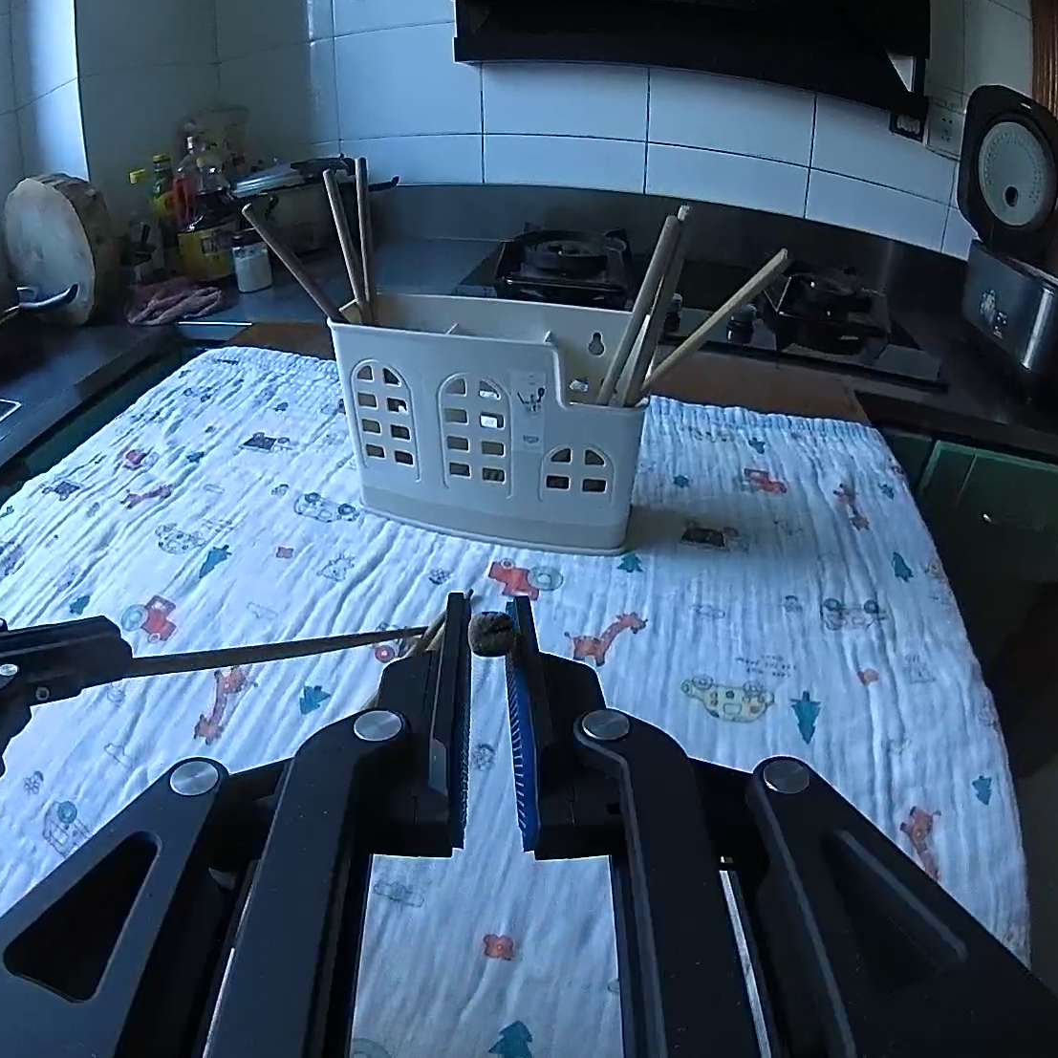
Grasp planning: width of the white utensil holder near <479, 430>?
It's about 18.7 cm across.
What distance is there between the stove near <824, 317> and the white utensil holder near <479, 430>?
I get 72.1 cm.
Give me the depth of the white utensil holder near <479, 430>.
Estimated at 34.9 cm.
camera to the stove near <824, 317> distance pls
Roughly 78.3 cm from the viewpoint.
